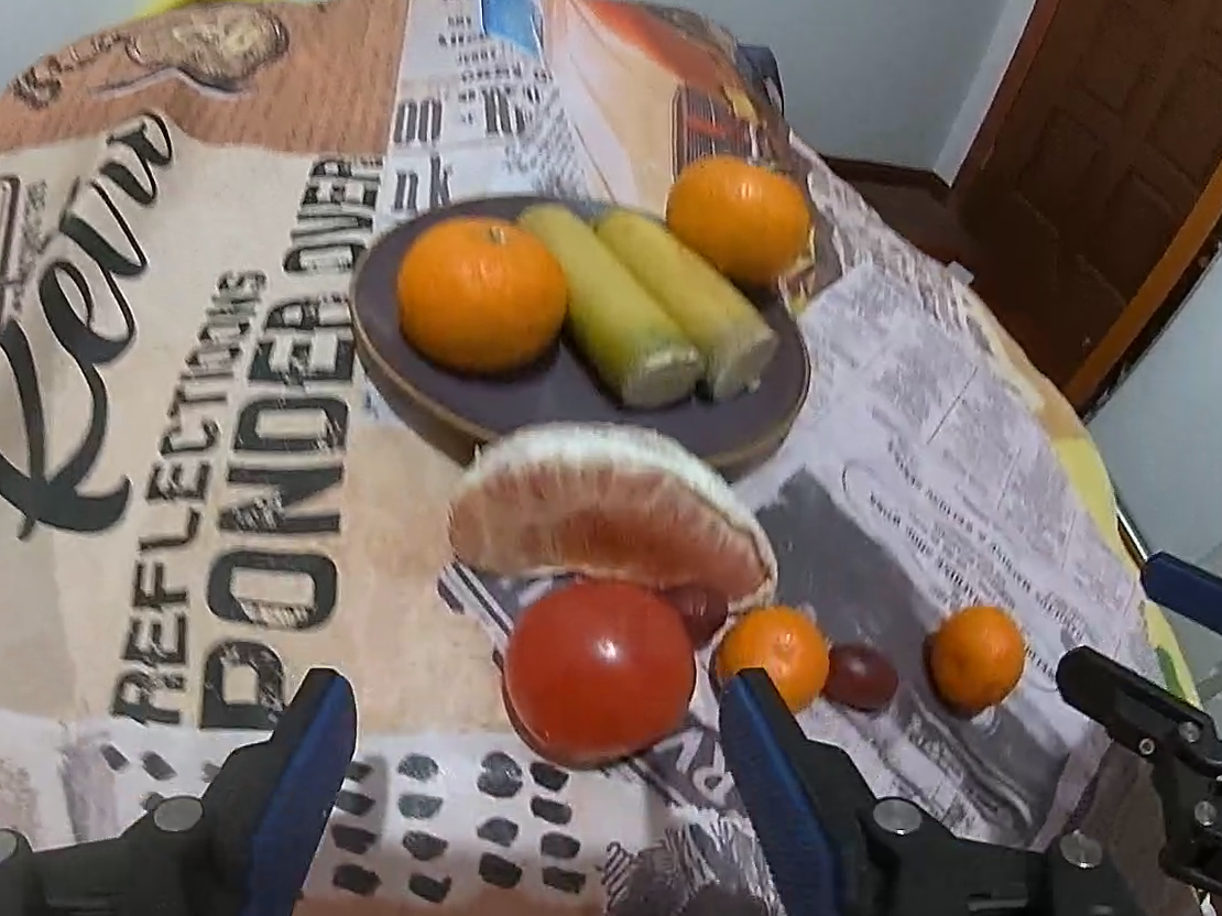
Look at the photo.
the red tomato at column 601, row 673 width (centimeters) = 4.8
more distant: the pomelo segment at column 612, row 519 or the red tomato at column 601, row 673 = pomelo segment
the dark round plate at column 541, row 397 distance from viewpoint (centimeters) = 24.8
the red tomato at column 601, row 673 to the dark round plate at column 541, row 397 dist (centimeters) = 12.4
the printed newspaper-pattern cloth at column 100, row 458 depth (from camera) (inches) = 8.1
